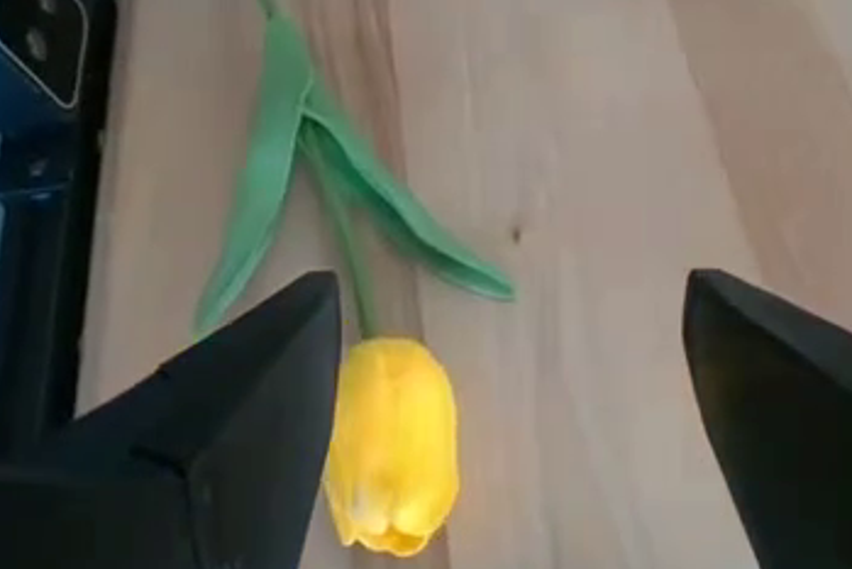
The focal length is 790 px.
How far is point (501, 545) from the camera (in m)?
0.19
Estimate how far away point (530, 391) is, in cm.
21.2
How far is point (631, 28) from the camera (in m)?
0.27
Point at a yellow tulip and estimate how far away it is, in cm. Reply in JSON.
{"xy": [389, 474], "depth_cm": 17.5}
